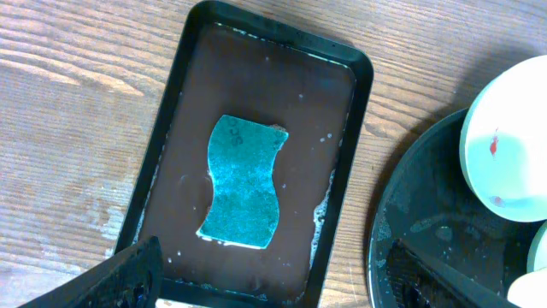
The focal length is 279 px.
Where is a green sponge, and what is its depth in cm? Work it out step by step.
Location: (243, 181)
Opposite edges: (235, 244), (251, 122)
Span in pixels = sqrt((251 - 235)^2 + (244 - 122)^2) = 123 px
Real span: about 12.4 cm
Distance from the camera = focal length * real span / span in pixels = 279 * 12.4 / 123 = 28.1 cm
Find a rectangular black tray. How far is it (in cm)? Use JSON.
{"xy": [175, 112], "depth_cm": 27.4}
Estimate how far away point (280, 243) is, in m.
0.284
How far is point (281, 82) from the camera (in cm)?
29.3
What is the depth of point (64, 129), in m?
0.264
